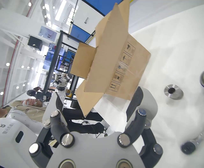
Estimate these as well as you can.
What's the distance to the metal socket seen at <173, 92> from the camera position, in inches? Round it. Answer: The depth is 8 inches.
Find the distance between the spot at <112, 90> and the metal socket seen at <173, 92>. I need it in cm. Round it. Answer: Roughly 20 centimetres.
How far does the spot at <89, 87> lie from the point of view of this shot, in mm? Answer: Somewhere near 230 millimetres.
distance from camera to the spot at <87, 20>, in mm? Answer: Close to 2771 millimetres.
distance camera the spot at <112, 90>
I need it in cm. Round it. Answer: The depth is 32 centimetres.
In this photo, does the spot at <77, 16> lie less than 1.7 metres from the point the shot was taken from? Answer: no
